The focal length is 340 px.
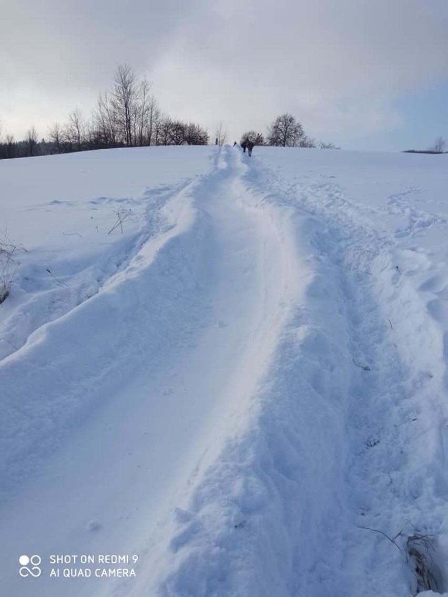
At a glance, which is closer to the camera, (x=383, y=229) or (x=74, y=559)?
(x=74, y=559)

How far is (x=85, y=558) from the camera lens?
2271mm

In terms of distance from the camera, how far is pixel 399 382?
140 inches

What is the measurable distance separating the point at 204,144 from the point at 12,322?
64.2m

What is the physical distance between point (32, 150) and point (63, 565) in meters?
76.1

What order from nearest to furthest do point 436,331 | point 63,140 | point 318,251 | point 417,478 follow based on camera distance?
point 417,478
point 436,331
point 318,251
point 63,140

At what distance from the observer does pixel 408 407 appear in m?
3.24

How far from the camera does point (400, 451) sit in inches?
114

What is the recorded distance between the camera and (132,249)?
697 cm

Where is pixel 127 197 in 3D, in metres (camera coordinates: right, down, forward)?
(-3.16, -3.30, 11.15)

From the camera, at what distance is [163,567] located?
6.35 feet

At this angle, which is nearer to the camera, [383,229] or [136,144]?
[383,229]

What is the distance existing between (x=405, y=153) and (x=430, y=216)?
26.3 metres

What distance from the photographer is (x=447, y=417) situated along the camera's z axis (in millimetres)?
2943

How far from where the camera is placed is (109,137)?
163 feet

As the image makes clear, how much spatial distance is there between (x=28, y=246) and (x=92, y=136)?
181 feet

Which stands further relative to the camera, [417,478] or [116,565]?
[417,478]

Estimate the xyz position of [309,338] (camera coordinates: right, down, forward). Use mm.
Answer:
(947, 443, 3752)

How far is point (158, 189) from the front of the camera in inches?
487

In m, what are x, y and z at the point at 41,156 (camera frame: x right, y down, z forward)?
(-14.85, -11.52, 27.69)

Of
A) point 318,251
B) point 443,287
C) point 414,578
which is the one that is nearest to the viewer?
point 414,578

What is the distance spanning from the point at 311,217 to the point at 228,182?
7298 millimetres

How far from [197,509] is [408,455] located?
1818 mm
